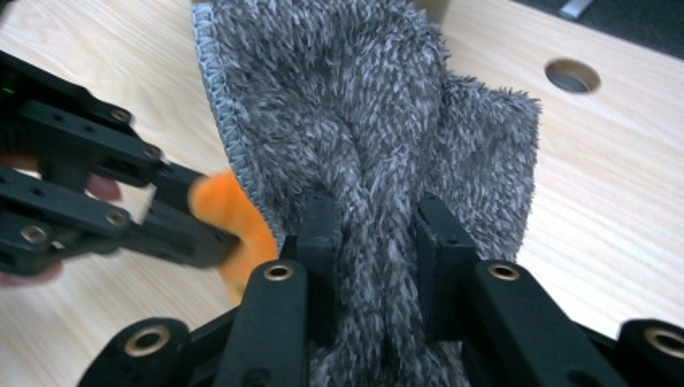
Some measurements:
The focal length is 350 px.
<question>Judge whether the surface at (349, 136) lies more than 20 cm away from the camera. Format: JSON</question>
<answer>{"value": false}</answer>
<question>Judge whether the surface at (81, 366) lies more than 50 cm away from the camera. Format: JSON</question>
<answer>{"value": false}</answer>
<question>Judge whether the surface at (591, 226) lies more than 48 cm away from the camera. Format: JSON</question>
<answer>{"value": false}</answer>
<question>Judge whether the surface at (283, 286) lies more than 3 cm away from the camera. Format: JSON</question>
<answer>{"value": true}</answer>
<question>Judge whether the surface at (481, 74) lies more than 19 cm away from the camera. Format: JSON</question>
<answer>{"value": true}</answer>
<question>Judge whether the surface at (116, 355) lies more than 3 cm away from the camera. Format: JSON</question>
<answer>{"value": true}</answer>
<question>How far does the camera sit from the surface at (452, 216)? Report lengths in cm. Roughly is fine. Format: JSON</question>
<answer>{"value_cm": 9}</answer>
